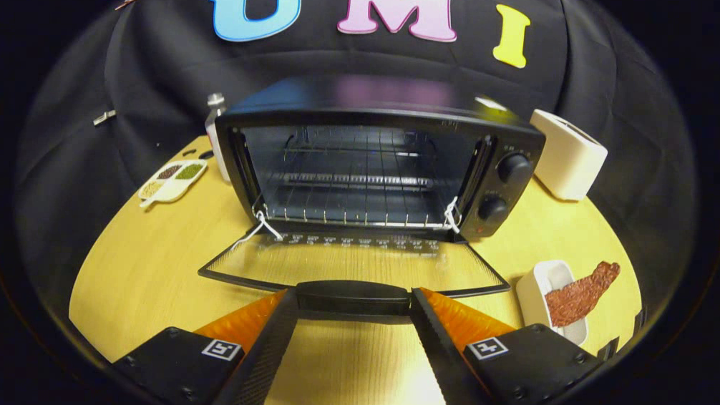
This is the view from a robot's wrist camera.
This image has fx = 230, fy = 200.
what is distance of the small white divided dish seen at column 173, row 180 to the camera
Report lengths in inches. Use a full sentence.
Measured from the camera, the small white divided dish seen at column 173, row 180 is 15.1 inches away.
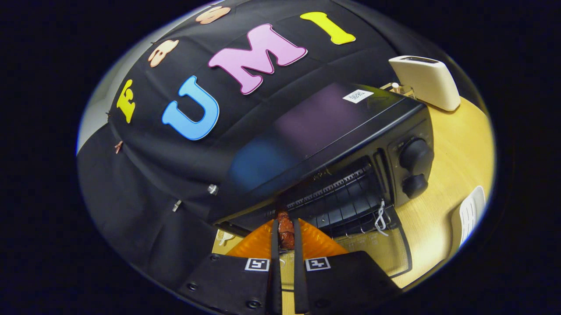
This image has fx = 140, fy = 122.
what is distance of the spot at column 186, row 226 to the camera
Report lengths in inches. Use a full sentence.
Measured from the camera, the spot at column 186, row 226 is 27.7 inches away.
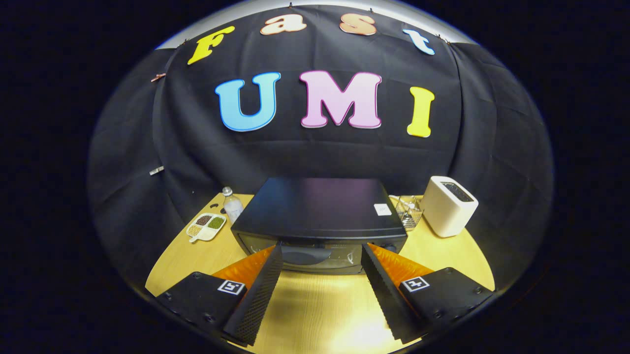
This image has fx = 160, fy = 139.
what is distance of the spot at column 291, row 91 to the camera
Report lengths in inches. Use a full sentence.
Measured from the camera, the spot at column 291, row 91 is 24.1 inches away.
